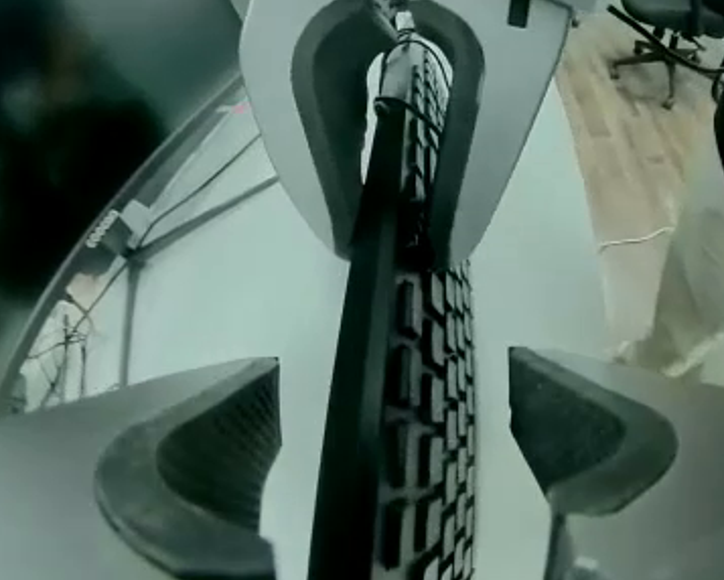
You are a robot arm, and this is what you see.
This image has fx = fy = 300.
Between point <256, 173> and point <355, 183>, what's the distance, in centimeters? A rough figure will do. About 34cm.
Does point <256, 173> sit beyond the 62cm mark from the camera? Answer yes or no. No.
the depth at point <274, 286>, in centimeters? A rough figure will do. About 29cm.
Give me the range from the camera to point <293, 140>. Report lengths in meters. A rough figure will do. About 0.11m.
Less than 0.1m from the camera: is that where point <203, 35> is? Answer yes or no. No.
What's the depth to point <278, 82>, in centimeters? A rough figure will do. About 9cm.
